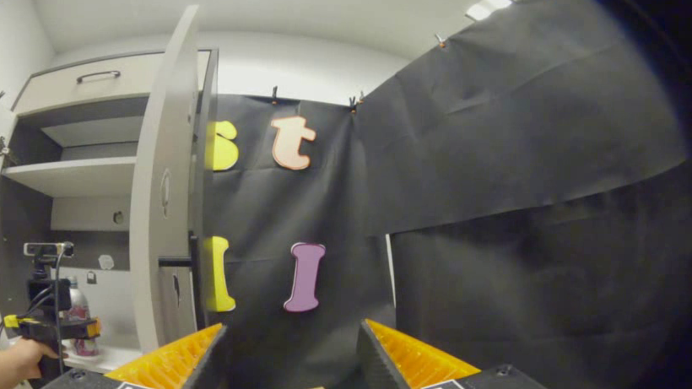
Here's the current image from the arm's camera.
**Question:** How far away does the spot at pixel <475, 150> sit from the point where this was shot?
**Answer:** The spot at pixel <475, 150> sits about 67.9 centimeters away.

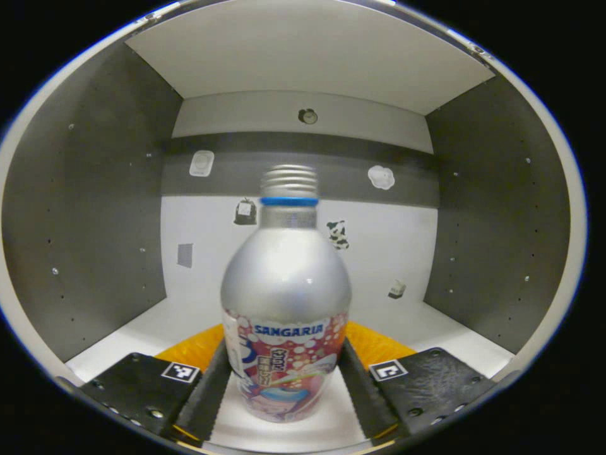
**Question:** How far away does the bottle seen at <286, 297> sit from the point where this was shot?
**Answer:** The bottle seen at <286, 297> sits about 7.4 centimeters away.

